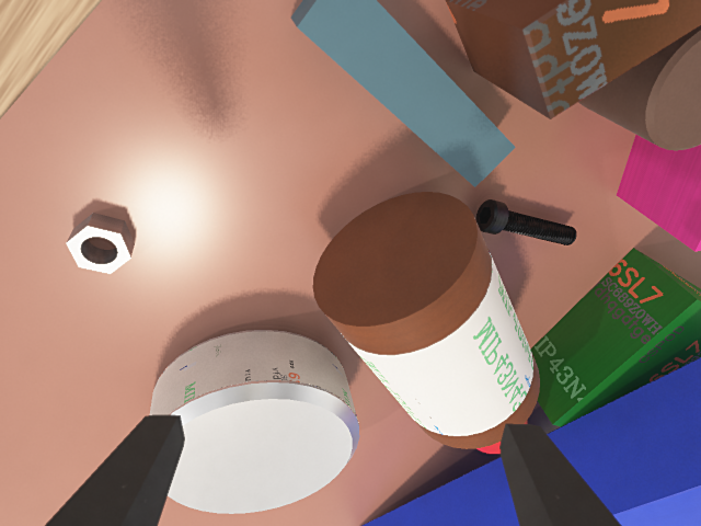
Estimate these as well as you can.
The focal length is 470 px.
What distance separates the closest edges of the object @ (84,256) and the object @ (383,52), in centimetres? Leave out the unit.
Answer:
8
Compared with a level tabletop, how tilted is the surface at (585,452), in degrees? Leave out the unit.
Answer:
90
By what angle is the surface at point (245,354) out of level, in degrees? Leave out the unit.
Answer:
90
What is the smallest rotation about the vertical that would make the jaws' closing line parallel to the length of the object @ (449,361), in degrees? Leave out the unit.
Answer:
60
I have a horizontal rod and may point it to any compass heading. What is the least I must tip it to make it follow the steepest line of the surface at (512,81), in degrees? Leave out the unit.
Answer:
90
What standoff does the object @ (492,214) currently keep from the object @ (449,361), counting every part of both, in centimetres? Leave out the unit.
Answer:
1
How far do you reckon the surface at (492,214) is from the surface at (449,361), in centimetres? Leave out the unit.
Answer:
6
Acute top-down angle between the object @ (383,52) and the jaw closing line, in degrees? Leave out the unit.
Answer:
40
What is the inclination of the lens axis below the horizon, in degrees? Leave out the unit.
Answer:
52
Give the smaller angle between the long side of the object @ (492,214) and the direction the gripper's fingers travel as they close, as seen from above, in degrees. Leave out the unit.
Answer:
19
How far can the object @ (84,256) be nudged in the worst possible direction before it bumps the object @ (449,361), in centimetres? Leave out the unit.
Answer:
6
